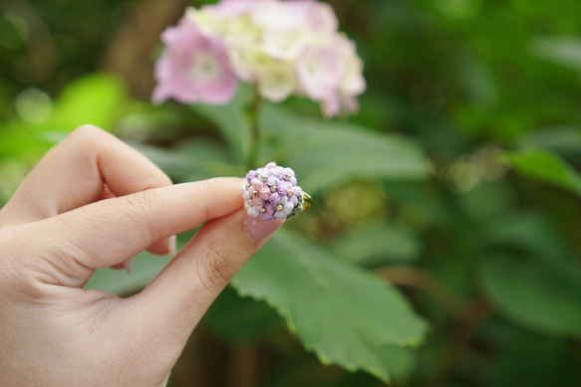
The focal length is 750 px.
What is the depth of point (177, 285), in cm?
23.3
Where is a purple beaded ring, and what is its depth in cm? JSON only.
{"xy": [273, 193], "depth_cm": 23.2}
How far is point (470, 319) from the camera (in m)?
0.470
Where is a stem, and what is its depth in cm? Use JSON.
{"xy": [254, 131], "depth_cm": 35.4}
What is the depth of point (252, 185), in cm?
23.5
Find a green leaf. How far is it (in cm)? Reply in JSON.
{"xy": [330, 302], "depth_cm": 30.3}
